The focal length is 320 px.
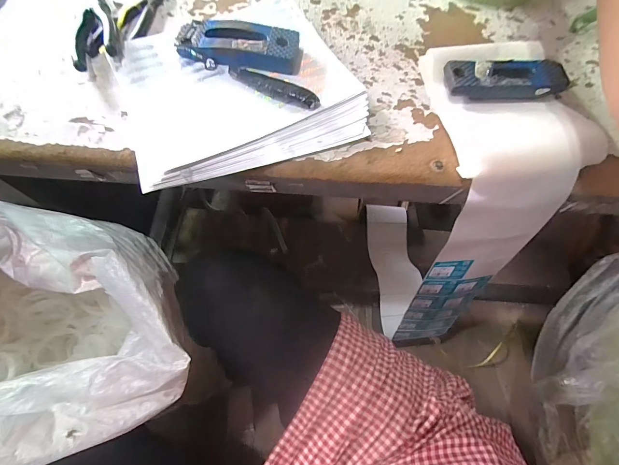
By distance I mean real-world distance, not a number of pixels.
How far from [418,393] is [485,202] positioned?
241mm

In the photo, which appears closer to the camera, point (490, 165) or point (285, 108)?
point (490, 165)

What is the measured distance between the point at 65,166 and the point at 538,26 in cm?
62.1

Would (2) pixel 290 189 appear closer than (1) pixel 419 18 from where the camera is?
Yes

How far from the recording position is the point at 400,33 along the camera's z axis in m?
0.43

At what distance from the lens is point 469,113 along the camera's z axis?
1.198 ft

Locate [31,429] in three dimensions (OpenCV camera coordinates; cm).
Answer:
(-29.3, 20.7, 34.1)

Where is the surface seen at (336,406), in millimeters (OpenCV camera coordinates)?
(31, 197, 366)

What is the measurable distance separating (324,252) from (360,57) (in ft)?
1.88

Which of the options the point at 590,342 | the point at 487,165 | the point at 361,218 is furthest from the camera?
the point at 361,218

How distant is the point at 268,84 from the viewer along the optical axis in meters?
0.36

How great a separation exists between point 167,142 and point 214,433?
26.95 inches

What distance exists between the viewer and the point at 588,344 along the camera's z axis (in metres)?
0.52

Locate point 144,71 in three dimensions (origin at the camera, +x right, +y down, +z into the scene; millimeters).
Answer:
(-190, -185, 373)

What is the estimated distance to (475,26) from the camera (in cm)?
43.8

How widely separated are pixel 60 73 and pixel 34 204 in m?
0.19

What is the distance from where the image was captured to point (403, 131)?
36.1 centimetres

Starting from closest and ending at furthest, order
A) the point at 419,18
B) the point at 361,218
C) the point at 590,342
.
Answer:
1. the point at 419,18
2. the point at 590,342
3. the point at 361,218

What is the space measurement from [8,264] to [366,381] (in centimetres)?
50.9

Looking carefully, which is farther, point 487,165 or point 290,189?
point 290,189

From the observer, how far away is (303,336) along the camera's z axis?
86.1 centimetres

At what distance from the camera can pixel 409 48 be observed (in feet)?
1.37

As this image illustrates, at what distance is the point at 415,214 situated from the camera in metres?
1.00
